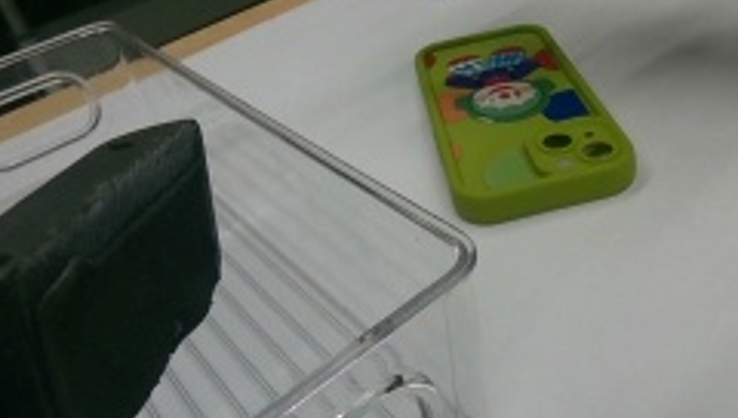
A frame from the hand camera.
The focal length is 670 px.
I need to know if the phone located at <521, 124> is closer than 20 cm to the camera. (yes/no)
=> No.
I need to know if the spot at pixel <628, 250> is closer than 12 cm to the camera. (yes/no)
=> No.
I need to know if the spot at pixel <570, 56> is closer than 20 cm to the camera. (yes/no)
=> No.
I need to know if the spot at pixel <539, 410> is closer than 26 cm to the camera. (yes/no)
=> Yes.
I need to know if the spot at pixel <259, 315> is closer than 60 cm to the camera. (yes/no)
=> Yes.
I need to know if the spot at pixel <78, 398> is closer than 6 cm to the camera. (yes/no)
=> No.
